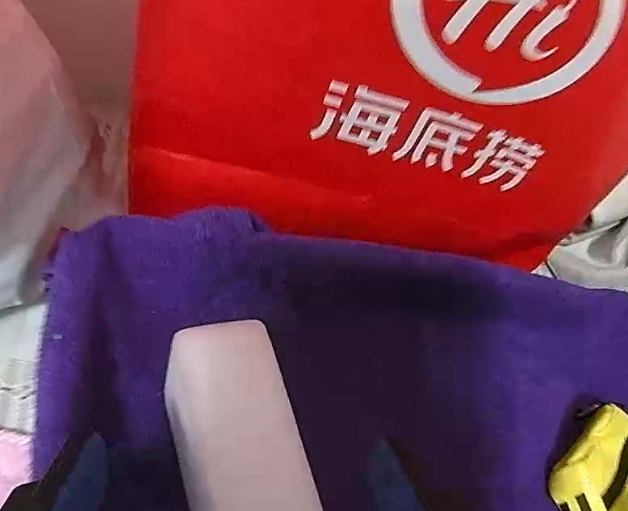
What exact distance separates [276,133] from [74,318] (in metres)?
0.10

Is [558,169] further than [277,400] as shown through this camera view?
Yes

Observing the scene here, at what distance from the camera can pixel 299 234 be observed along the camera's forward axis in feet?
0.72

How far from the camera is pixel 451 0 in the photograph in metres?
0.14

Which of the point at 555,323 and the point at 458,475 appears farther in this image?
the point at 555,323

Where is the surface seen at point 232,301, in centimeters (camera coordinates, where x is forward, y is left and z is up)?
(19.6, 3.2, -1.8)

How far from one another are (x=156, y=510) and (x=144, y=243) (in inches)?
3.79

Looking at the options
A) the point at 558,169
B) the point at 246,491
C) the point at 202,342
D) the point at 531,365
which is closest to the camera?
the point at 246,491

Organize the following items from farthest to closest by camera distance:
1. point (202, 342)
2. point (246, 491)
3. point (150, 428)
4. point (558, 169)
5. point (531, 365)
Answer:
point (531, 365) → point (558, 169) → point (150, 428) → point (202, 342) → point (246, 491)

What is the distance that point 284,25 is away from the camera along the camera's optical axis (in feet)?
0.47

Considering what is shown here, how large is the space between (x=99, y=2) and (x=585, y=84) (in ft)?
0.69

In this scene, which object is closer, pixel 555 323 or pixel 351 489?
pixel 351 489

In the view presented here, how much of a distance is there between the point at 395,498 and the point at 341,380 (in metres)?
0.11

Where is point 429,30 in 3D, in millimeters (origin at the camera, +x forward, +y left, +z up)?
(145, -39, 72)

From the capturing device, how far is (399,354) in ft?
0.74

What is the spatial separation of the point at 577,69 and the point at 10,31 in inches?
7.53

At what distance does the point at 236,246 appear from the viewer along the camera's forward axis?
188mm

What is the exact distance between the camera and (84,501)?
0.08 metres

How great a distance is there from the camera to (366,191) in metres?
0.20

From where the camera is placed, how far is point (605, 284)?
28.1cm

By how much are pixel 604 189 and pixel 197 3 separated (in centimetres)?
19.9

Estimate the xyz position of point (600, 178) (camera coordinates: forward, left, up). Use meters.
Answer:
(0.206, -0.137, 0.039)

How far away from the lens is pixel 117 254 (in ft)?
0.56
